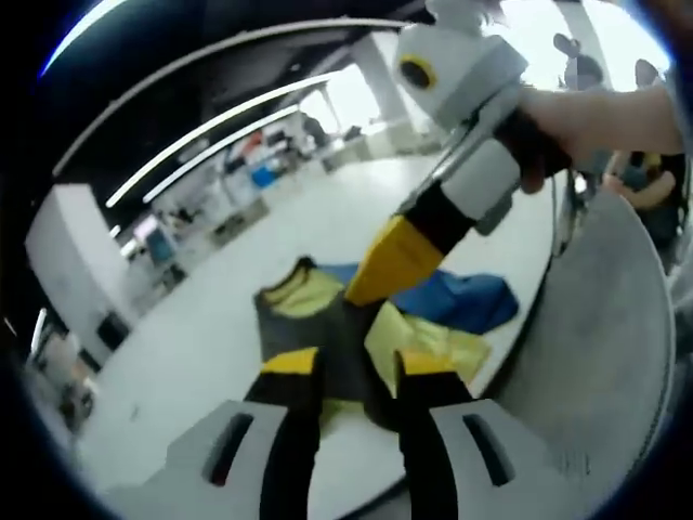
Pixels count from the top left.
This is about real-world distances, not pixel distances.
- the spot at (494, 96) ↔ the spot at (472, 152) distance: 0.045 m
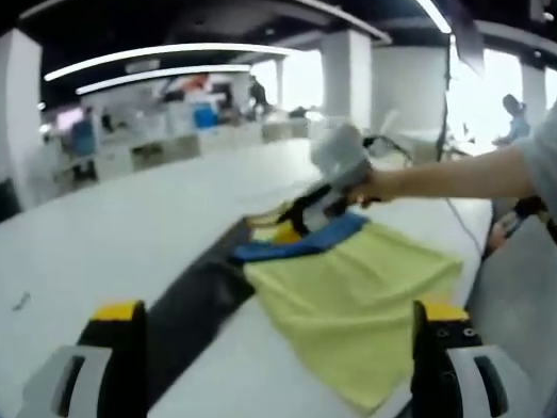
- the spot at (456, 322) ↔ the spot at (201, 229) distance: 0.489 m
